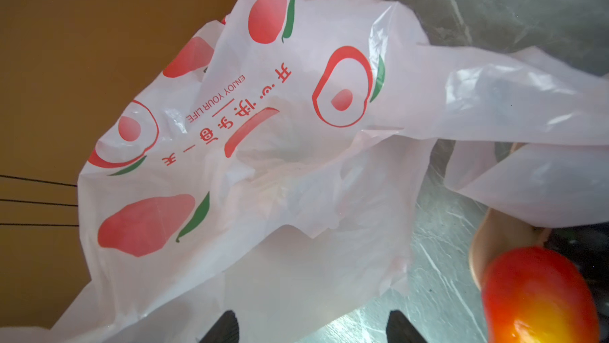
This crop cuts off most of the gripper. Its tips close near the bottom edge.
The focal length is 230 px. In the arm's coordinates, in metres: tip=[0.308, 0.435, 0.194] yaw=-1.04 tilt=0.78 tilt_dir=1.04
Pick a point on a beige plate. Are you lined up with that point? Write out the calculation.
Beige plate: at (498, 238)
Spot straight below the gripper: (387, 274)
Offset right in the image ~ 0.091 m
Offset up in the image ~ 0.035 m
Image right, in the arm's axes = (cos(yaw), sin(yaw)) = (cos(-1.04), sin(-1.04)) = (0.506, -0.862)
Image up, in the arm's axes = (-sin(yaw), cos(yaw)) = (0.862, 0.506)
Move = offset right * image right + offset up * image up = 0.091 * (0.506, -0.862) + 0.035 * (0.862, 0.506) = (0.076, -0.061) m
Goal = tip + move = (0.308, 0.435) + (0.076, -0.061) = (0.384, 0.374) m
Distance to move = sqrt(0.076**2 + (-0.061)**2) = 0.097 m
Lined up (within 0.02 m)? 0.097 >= 0.02, so no
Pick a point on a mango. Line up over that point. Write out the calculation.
Mango: at (539, 322)
Spot straight below the gripper: (387, 274)
Offset right in the image ~ 0.095 m
Offset up in the image ~ -0.008 m
Image right, in the arm's axes = (cos(yaw), sin(yaw)) = (cos(-1.04), sin(-1.04)) = (0.506, -0.862)
Image up, in the arm's axes = (-sin(yaw), cos(yaw)) = (0.862, 0.506)
Move = offset right * image right + offset up * image up = 0.095 * (0.506, -0.862) + (-0.008) * (0.862, 0.506) = (0.041, -0.086) m
Goal = tip + move = (0.308, 0.435) + (0.041, -0.086) = (0.349, 0.349) m
Distance to move = sqrt(0.041**2 + (-0.086)**2) = 0.095 m
Lined up already (within 0.02 m)? 0.095 >= 0.02, so no
